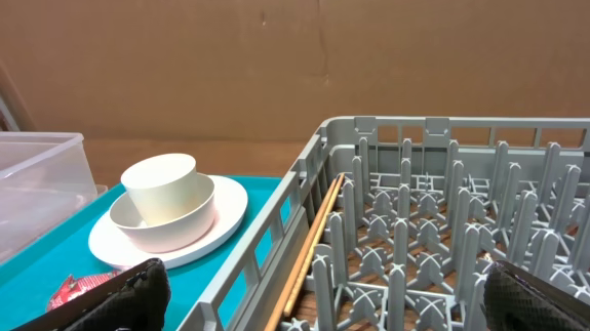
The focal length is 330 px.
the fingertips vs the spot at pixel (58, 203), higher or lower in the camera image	lower
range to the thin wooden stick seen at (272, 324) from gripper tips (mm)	195
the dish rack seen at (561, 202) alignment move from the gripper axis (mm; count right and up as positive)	232, -107
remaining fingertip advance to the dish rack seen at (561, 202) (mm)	208
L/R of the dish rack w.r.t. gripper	right
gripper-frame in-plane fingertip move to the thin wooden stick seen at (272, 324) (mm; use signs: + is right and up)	-42, -156
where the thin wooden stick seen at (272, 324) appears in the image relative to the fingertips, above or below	below
